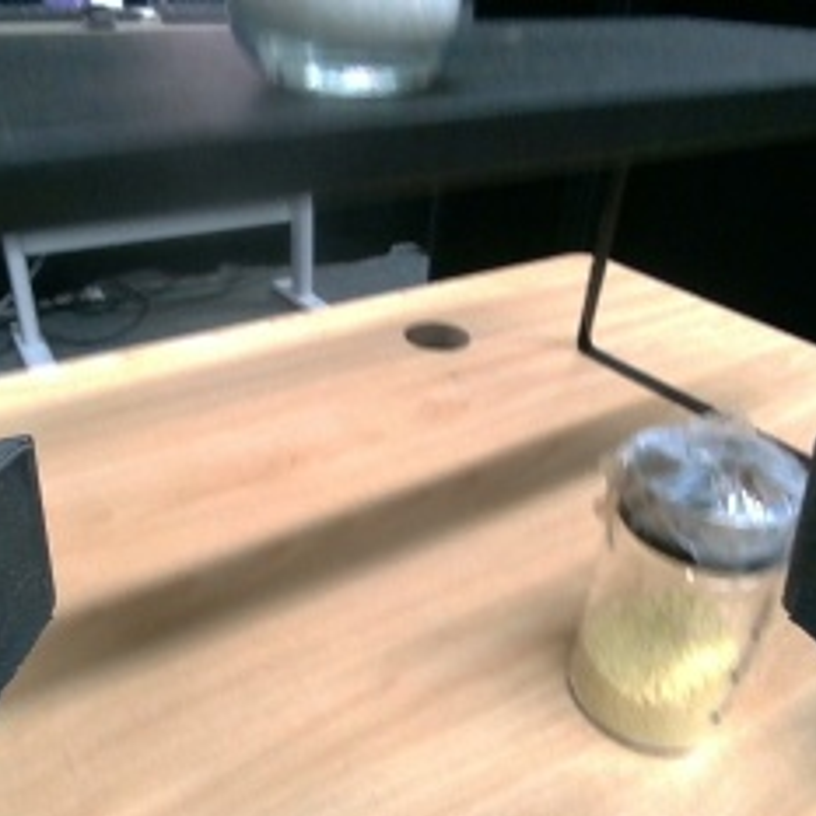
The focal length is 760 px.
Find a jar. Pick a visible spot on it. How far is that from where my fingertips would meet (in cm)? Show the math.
Where the fingertips would meet: at (410, 465), depth ≈ 11.2 cm
Jar: at (702, 499), depth ≈ 22.9 cm
Ahead = object depth − fingertip depth = 22.9 − 11.2 = 11.7 cm
Right of the fingertips ≈ 10.0 cm
Down from the fingertips ≈ 1.7 cm
Distance = √(ahead² + right² + down²) = √(11.7² + 10.0² + 1.7²) = 15.5 cm
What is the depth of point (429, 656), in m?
0.31
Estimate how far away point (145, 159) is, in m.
0.13
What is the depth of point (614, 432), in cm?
46.0
